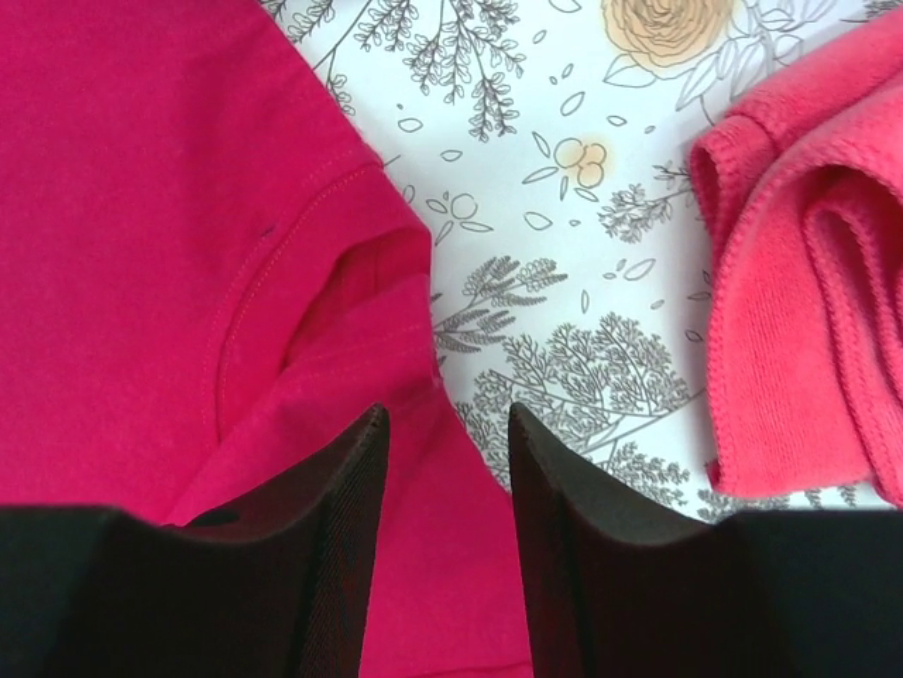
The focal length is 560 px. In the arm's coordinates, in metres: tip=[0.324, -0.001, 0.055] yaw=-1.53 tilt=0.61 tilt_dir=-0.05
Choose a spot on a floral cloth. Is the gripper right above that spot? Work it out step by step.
Floral cloth: pixel (534, 126)
Spot straight below the gripper: (442, 380)
Error right in the picture ~ 0.029 m
Error up in the picture ~ 0.079 m
Picture right, in the arm's axes = (cos(yaw), sin(yaw)) = (cos(-1.53), sin(-1.53)) = (0.041, -0.999)
Picture up, in the arm's axes = (-sin(yaw), cos(yaw)) = (0.999, 0.041)
Move = error right * picture right + error up * picture up = 0.029 * (0.041, -0.999) + 0.079 * (0.999, 0.041) = (0.080, -0.026) m
Goal = tip + move = (0.324, -0.001) + (0.080, -0.026) = (0.404, -0.027) m
Distance to move = sqrt(0.080**2 + (-0.026)**2) = 0.084 m
Lined up (within 0.02 m)? 0.084 >= 0.02, so no
